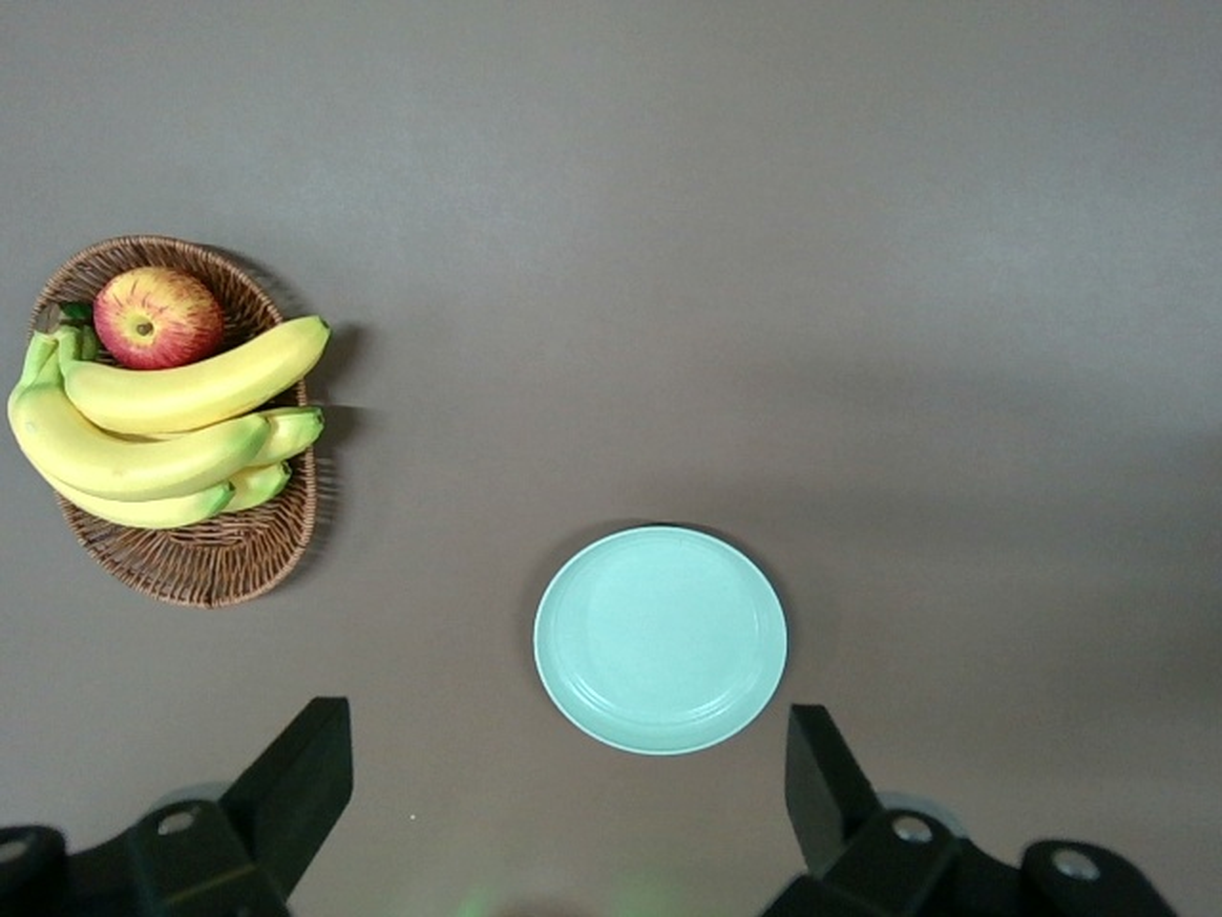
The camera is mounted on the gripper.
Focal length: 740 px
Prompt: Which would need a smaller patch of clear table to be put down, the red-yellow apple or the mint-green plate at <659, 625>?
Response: The red-yellow apple.

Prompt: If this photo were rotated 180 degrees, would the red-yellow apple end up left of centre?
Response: No.

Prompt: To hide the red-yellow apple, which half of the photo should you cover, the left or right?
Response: Left.

